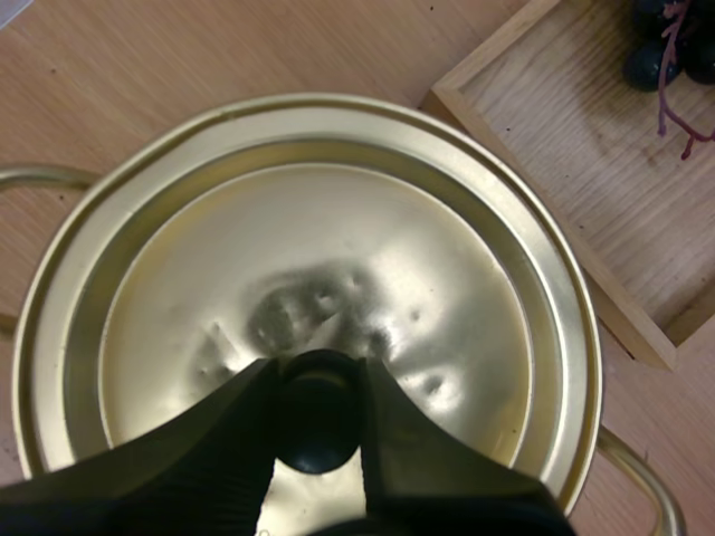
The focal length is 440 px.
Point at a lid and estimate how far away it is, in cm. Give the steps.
Position in the image: (286, 226)
Edges: (37, 275), (591, 312)
Size in the image = √((591 − 37)² + (312 − 275)²) = 555 px
Actual size ≈ 16.4 cm
Distance from the camera = focal length × actual size ÷ size in the image = 440 × 16.4 ÷ 555 = 13.0 cm
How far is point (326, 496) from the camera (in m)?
0.136
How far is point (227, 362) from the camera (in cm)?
13.9
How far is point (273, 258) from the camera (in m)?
0.138
